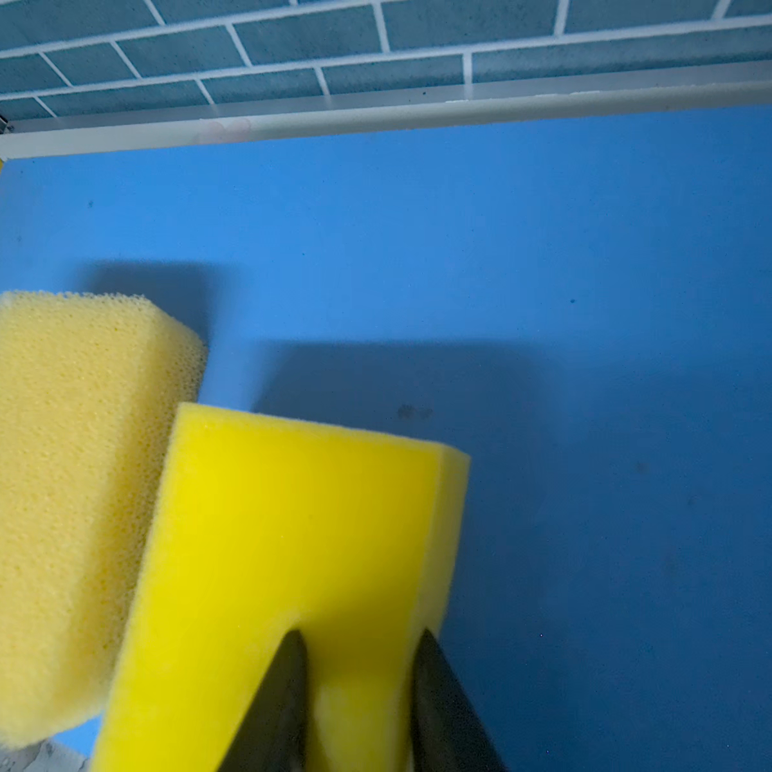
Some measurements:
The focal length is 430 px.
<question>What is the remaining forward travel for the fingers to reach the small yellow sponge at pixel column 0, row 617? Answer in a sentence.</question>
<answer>To be level with the small yellow sponge at pixel column 0, row 617, the gripper must still advance 1.8 cm.</answer>
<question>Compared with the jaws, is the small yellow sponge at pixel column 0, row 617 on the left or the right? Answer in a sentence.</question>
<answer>Relative to my fingers, the small yellow sponge at pixel column 0, row 617 is on my left.</answer>
